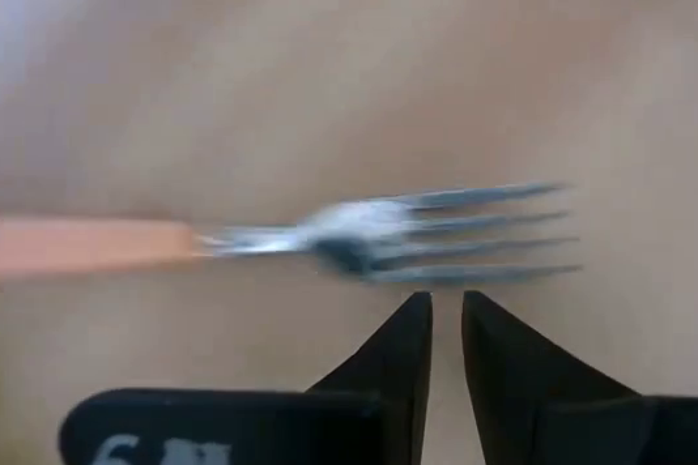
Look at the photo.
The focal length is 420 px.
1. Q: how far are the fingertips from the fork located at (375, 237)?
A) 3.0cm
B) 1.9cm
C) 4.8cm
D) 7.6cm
A) 3.0cm
